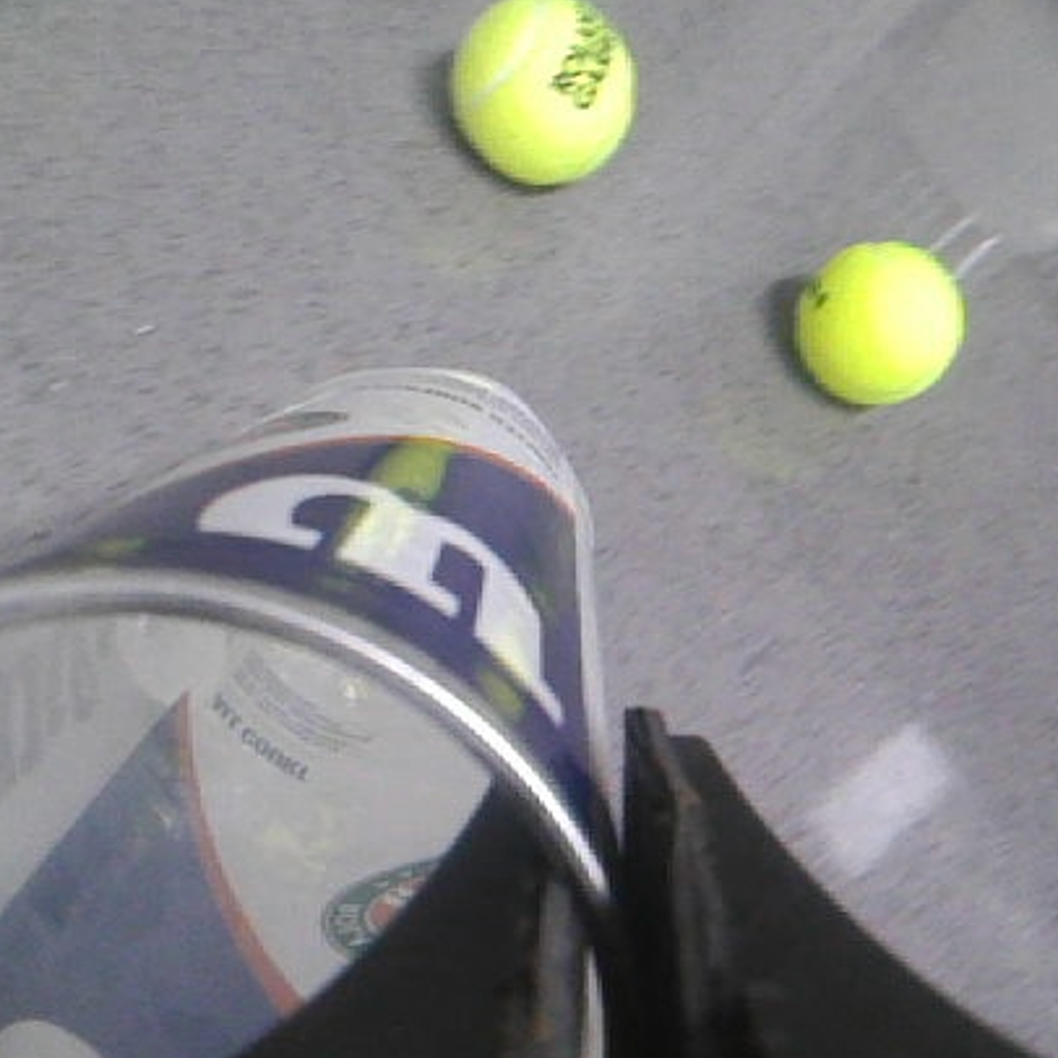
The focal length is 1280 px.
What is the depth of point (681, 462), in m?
0.468
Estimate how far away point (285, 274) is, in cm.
40.5
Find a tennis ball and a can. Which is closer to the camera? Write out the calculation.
Tennis ball: pixel (540, 69), depth ≈ 44.2 cm
Can: pixel (95, 806), depth ≈ 15.7 cm
Depths: 15.7 < 44.2
Closer: can
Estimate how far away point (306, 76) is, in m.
0.448
